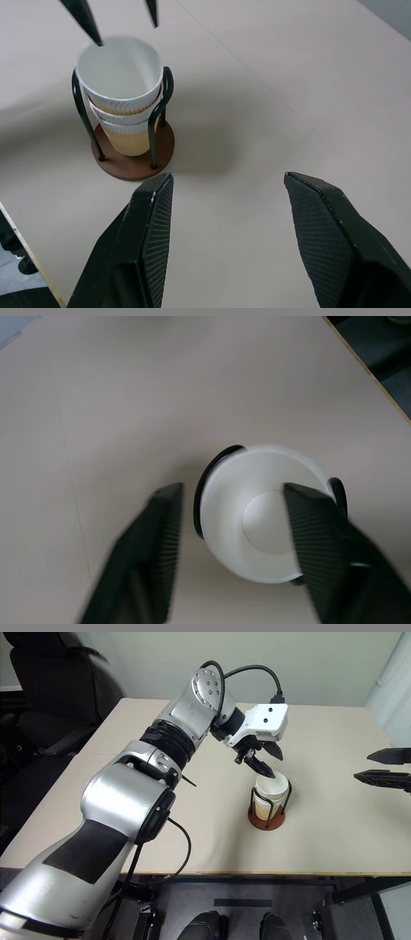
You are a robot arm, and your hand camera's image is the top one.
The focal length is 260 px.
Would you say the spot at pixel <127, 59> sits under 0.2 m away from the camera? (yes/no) No
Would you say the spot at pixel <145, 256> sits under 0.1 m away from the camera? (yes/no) Yes
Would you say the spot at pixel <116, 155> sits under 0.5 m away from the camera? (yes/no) Yes
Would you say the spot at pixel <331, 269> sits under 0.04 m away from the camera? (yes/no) No
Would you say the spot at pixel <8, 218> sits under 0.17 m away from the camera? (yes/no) No
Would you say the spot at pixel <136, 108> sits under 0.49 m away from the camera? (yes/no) Yes
